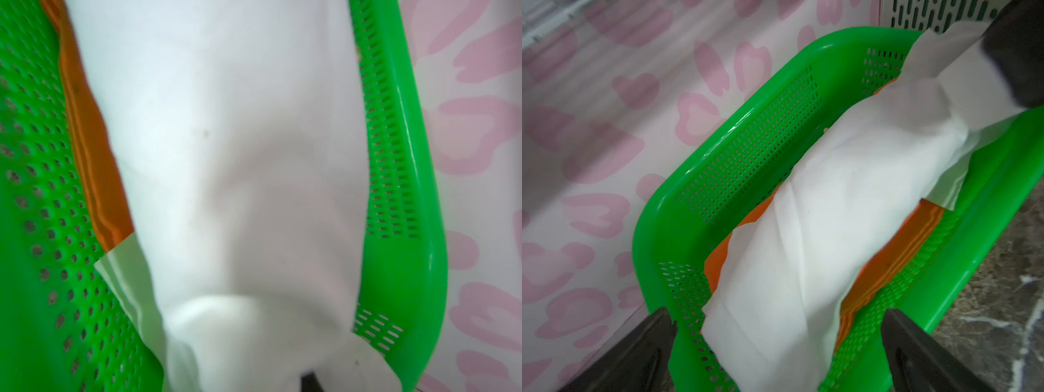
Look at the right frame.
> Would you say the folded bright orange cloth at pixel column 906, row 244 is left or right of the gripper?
Right
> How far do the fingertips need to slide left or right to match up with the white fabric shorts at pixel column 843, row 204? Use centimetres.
4.4 centimetres to the right
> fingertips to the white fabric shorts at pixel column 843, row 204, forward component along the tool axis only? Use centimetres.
6.7 centimetres
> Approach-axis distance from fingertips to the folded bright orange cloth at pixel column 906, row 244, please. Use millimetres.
89 millimetres
